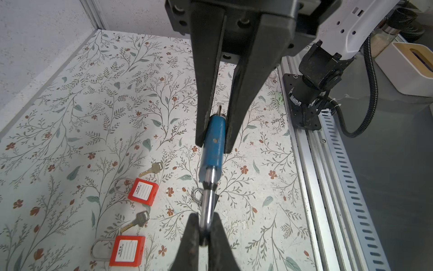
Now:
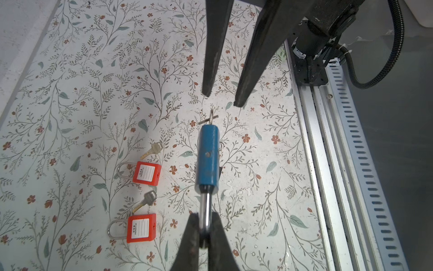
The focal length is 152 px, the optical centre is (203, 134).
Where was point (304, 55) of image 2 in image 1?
[299, 103]
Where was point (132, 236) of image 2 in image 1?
[117, 259]
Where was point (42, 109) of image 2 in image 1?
[54, 117]
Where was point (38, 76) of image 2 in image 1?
[59, 88]
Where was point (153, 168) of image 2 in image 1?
[150, 186]
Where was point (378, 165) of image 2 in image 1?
[373, 214]
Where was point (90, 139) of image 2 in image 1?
[94, 151]
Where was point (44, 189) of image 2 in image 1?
[34, 195]
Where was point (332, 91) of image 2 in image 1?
[326, 137]
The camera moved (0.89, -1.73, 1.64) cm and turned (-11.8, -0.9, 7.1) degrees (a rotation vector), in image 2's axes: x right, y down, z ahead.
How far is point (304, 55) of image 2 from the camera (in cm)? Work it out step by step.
Same point in image 1: (299, 103)
Lens distortion: small, but non-square pixels can throw off triangulation
Depth by eye ≈ 37.7 cm
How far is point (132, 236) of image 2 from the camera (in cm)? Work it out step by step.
Same point in image 1: (117, 259)
Lens distortion: small, but non-square pixels can throw off triangulation
Depth by eye ≈ 26.3 cm
